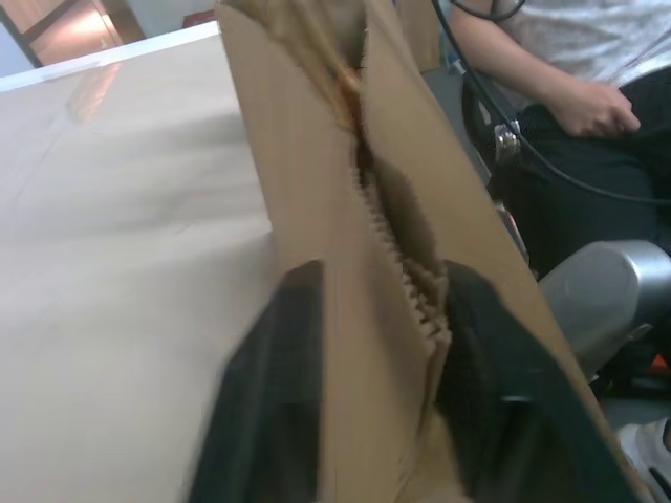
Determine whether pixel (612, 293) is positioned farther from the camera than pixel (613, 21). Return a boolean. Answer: False
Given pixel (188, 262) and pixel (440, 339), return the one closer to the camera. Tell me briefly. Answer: It's pixel (440, 339).
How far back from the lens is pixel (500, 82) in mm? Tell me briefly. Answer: It's roughly 774mm from the lens.
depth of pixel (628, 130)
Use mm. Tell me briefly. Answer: Looks like 697mm.
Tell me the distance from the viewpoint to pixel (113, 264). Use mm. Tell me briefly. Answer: I'd say 306mm.
